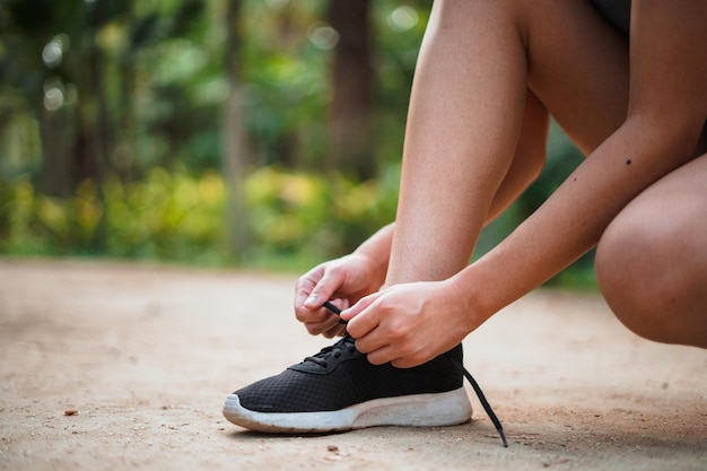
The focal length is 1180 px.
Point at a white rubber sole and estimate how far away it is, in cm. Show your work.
Pixel: (359, 415)
Edges: (228, 419), (470, 408)
Size in pixels = √((470 - 228)² + (419 - 408)²) = 242 px
True size ≈ 26.5 cm
Distance = focal length · true size / size in pixels = 1180 · 26.5 / 242 = 129.2 cm
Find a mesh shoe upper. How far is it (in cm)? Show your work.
Pixel: (347, 382)
Edges: (234, 393), (457, 371)
Size in pixels = √((457 - 234)² + (393 - 371)²) = 224 px
True size ≈ 24.1 cm
Distance = focal length · true size / size in pixels = 1180 · 24.1 / 224 = 127.0 cm
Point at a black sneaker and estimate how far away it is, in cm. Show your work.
Pixel: (352, 394)
Edges: (224, 406), (463, 387)
Size in pixels = √((463 - 224)² + (406 - 387)²) = 240 px
True size ≈ 25.8 cm
Distance = focal length · true size / size in pixels = 1180 · 25.8 / 240 = 126.8 cm
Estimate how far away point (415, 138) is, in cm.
132.3
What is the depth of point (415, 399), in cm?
129.1
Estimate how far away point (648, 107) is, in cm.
118.6
